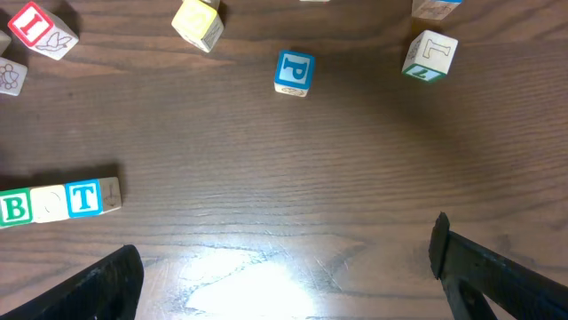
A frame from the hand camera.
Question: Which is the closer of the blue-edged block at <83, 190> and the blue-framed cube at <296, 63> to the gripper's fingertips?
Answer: the blue-framed cube

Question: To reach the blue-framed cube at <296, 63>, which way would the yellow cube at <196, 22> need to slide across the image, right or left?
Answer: right

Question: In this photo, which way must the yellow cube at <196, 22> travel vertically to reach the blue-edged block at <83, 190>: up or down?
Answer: down

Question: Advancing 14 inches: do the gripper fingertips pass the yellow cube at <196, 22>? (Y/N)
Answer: Y

